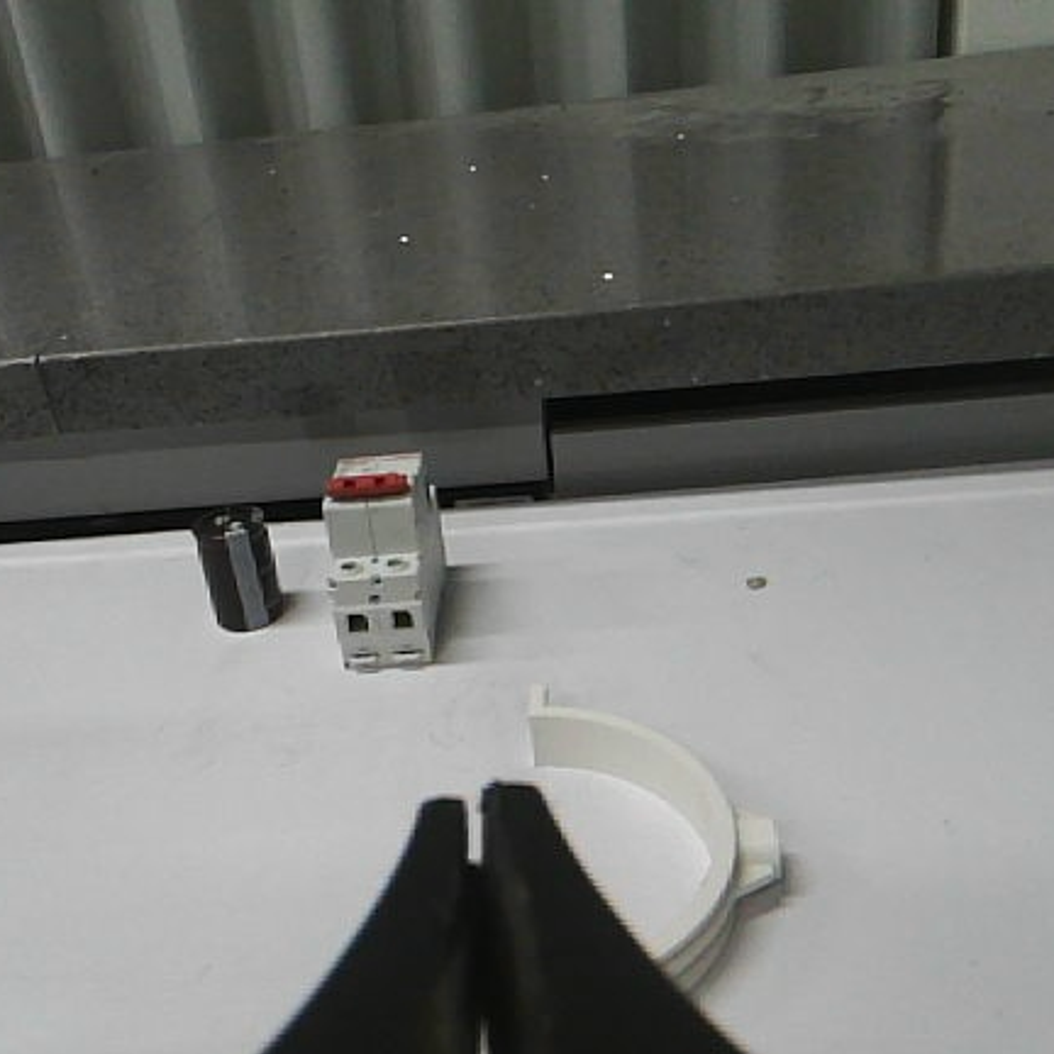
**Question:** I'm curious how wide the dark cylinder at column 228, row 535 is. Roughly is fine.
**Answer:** 0.03 m

